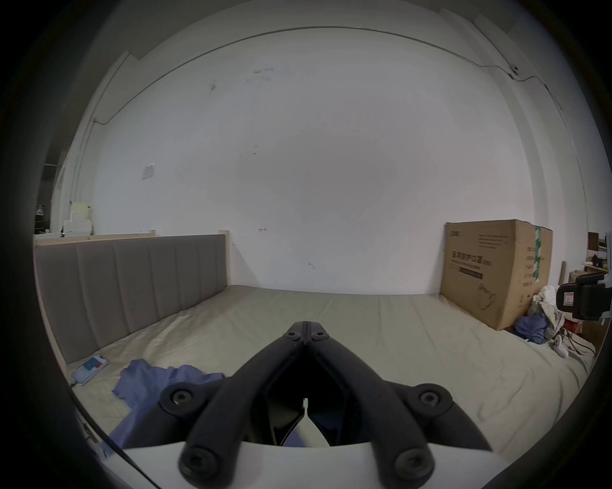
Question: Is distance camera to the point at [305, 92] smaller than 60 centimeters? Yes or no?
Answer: no

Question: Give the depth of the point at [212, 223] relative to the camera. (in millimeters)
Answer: roughly 1232 millimeters

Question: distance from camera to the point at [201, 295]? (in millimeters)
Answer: roughly 878 millimeters

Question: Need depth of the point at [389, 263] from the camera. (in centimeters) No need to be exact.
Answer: roughly 109 centimeters

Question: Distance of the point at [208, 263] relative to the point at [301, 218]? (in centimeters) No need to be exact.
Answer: roughly 64 centimeters

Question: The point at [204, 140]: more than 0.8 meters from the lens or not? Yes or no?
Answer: yes

